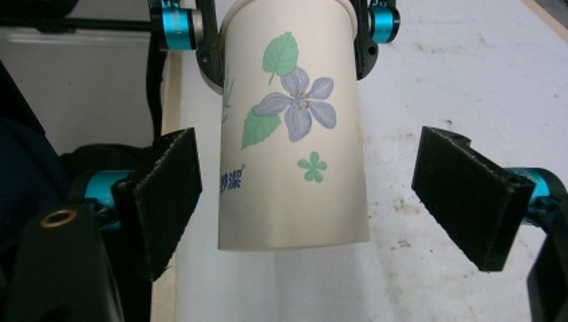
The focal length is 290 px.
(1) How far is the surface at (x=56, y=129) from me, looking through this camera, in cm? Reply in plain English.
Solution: The estimated depth of the surface at (x=56, y=129) from the camera is 100.7 cm.
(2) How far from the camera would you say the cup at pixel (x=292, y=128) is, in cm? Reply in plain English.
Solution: The depth of the cup at pixel (x=292, y=128) is 8.0 cm.
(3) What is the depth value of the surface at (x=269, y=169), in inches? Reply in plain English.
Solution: Measured from the camera, the surface at (x=269, y=169) is 3.1 in away.
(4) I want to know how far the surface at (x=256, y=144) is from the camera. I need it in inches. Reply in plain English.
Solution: The distance between the lens and the surface at (x=256, y=144) is 3.2 in.
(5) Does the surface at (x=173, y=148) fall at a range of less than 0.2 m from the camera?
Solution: Yes.
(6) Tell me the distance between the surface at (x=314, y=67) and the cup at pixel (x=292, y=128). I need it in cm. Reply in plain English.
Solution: The Euclidean distance from the surface at (x=314, y=67) to the cup at pixel (x=292, y=128) measures 2.1 cm.
